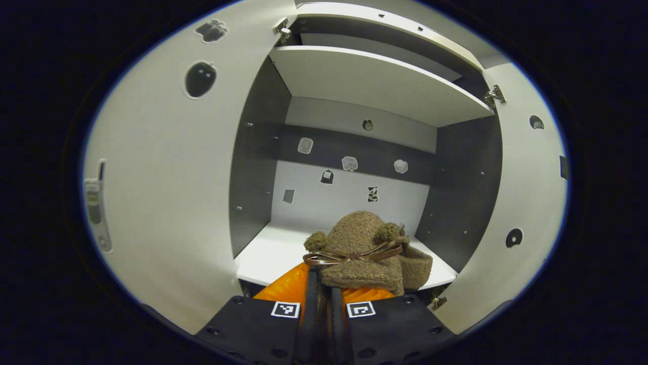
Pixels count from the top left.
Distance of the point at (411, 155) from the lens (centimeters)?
approximately 46.8 cm
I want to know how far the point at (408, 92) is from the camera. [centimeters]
approximately 29.4 cm
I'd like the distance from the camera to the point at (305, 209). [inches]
approximately 20.1 in
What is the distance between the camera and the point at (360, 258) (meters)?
approximately 0.114 m
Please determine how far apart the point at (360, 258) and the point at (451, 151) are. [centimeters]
approximately 48.4 cm
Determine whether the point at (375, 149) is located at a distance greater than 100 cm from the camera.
no
